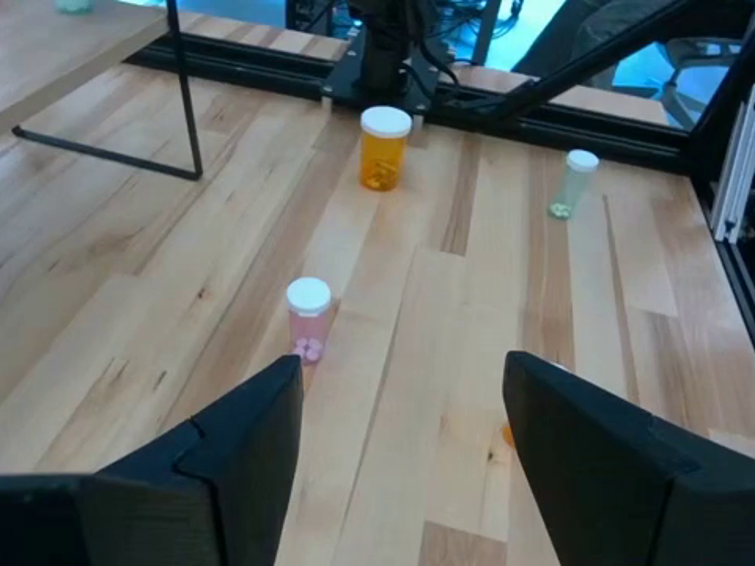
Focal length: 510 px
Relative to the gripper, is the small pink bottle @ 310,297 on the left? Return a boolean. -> True
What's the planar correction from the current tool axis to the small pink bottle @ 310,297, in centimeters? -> Left: 3.8cm; down: 5.6cm
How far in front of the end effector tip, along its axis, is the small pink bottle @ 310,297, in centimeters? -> 19.2cm
